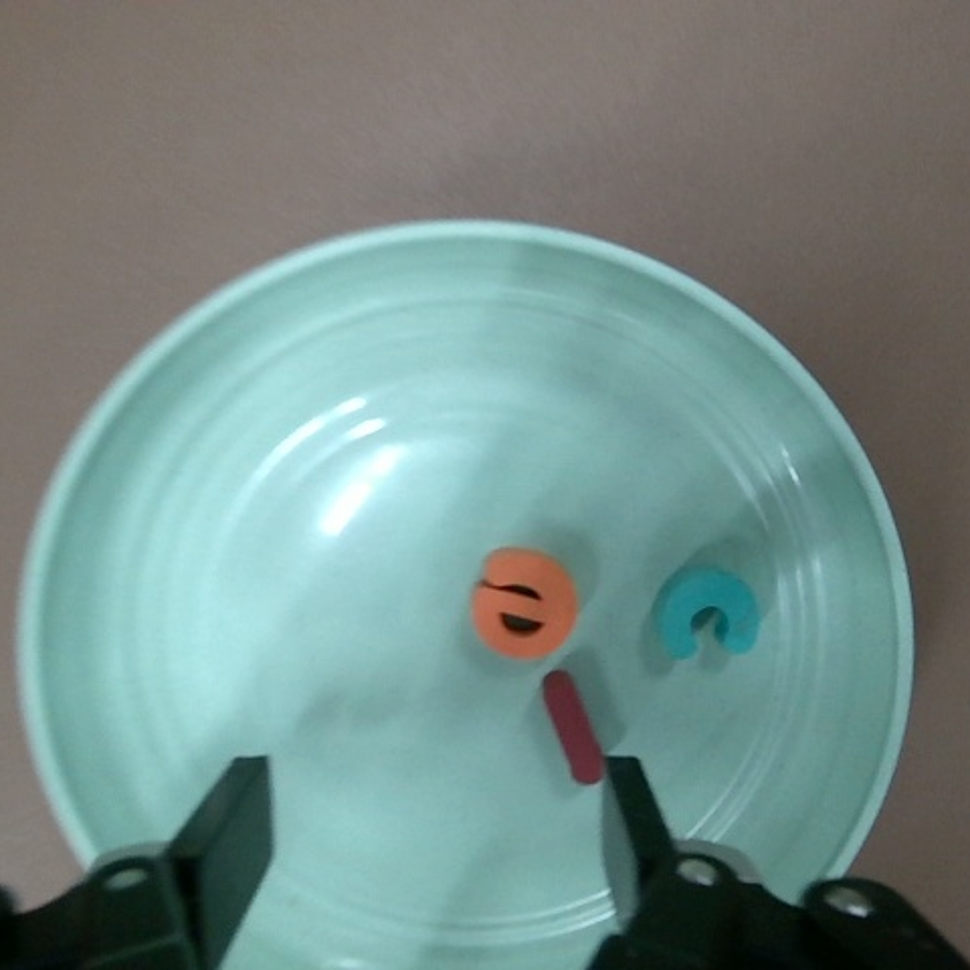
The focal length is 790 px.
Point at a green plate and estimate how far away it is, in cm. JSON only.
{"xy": [336, 407], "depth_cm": 18.1}
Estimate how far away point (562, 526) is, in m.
0.186
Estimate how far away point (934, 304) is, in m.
0.187
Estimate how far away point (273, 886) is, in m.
0.192
